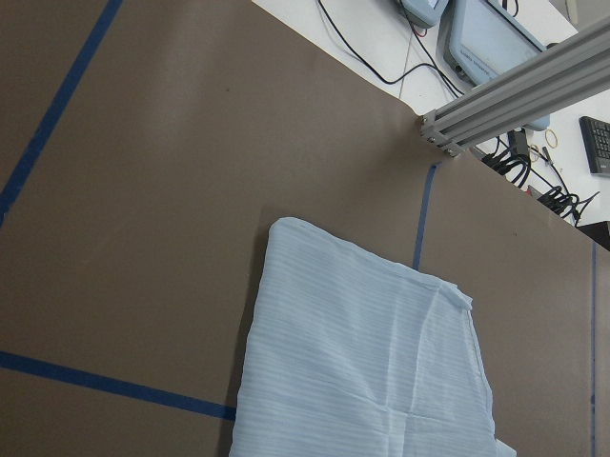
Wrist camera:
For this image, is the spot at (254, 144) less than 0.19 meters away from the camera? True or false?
false
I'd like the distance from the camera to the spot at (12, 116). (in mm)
332 millimeters
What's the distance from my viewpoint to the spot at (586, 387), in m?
0.67 meters
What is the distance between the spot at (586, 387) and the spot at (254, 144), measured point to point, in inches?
25 inches
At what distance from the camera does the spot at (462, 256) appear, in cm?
58 centimeters
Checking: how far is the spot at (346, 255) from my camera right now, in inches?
19 inches
